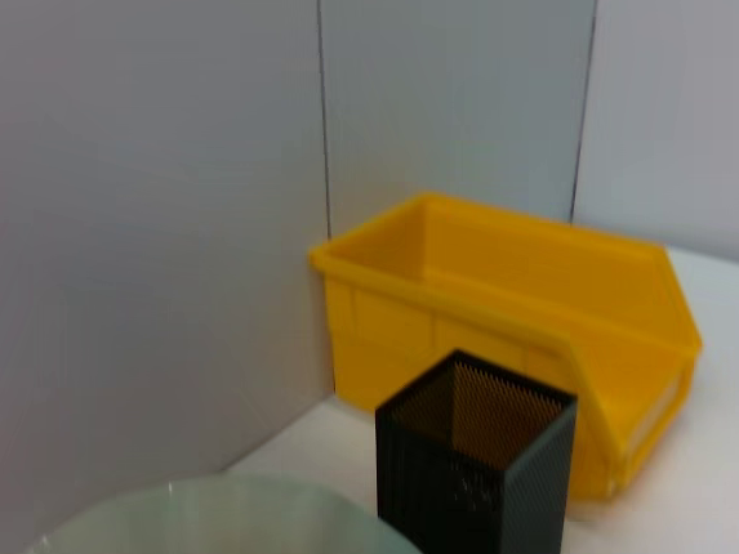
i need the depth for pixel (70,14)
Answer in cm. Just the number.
33.6
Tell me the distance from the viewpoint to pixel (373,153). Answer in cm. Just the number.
54.0
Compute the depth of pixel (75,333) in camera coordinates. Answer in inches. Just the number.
15.0
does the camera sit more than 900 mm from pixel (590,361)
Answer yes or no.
no
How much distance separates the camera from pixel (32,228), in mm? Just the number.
349
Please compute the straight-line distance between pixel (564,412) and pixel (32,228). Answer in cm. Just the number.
25.5
